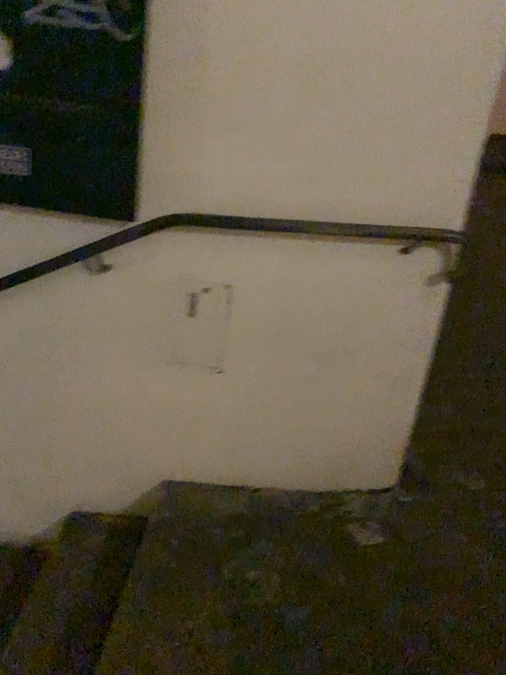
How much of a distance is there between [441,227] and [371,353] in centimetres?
41

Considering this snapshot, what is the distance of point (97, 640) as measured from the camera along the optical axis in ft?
5.52

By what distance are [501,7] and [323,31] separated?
1.32 ft

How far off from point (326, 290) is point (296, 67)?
0.59 metres

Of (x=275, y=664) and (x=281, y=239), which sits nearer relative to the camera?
(x=275, y=664)

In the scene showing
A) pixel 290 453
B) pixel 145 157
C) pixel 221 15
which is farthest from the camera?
pixel 290 453

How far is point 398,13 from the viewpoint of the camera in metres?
1.44

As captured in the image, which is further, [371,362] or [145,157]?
[371,362]

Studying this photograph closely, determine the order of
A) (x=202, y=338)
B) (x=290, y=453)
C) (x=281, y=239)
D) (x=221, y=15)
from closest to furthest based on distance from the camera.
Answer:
(x=221, y=15) < (x=281, y=239) < (x=202, y=338) < (x=290, y=453)

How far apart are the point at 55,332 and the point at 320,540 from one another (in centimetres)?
98

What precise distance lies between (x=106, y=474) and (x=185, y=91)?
1.22 meters

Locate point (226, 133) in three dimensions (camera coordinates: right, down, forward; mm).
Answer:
(-65, -514, 1593)

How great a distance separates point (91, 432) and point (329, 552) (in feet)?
2.65

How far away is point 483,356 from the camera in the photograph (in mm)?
3015

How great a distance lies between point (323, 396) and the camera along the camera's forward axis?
1.92 m

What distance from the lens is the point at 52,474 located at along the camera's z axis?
210 cm

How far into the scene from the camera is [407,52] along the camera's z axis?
148cm

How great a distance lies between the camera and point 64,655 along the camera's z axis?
5.45 feet

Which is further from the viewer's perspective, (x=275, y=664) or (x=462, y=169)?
(x=462, y=169)

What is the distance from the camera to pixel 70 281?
5.86ft

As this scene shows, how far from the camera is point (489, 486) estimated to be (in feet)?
6.99

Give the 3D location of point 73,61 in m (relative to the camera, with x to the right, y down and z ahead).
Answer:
(-0.42, -0.65, 1.47)

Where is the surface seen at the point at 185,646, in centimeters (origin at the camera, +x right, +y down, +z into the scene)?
(-16, 73, 154)
